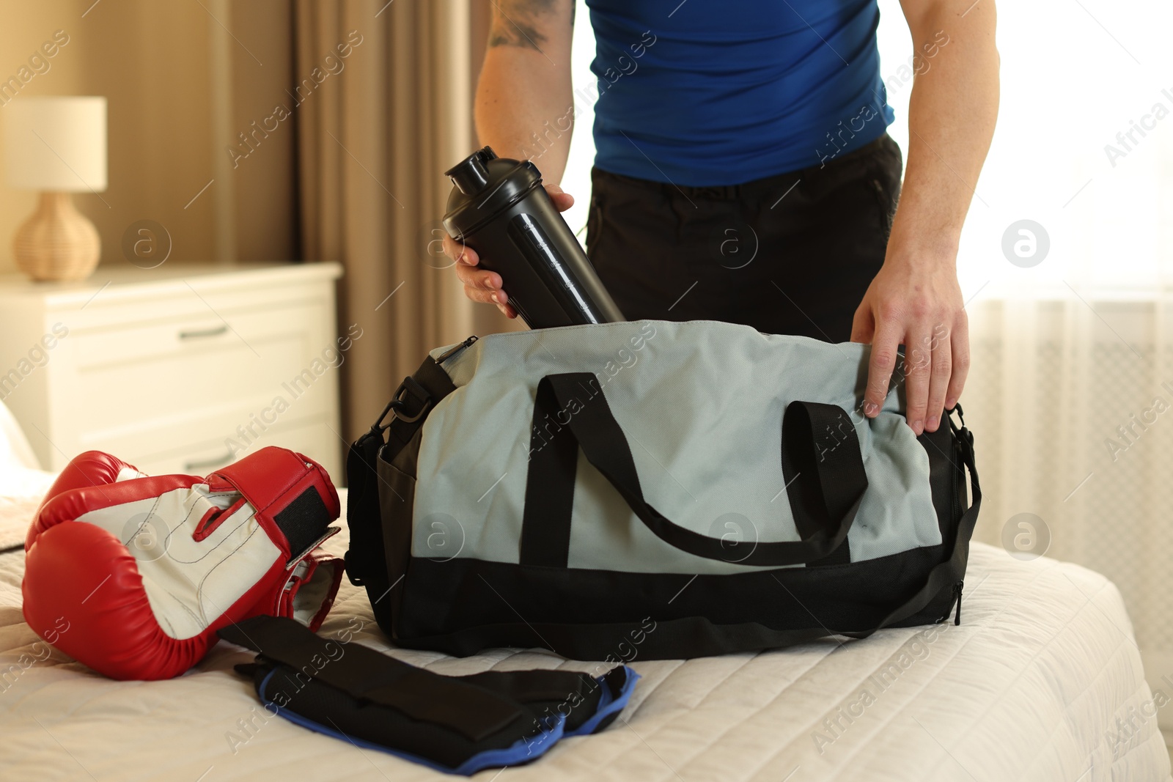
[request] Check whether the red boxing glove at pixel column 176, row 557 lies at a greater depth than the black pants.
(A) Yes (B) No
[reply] B
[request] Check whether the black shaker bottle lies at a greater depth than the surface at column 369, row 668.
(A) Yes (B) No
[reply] A
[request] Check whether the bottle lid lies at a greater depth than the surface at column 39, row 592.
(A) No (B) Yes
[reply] B
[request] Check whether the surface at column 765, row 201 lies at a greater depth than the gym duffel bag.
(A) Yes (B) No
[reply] A
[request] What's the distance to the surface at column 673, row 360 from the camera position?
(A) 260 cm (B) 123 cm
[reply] B
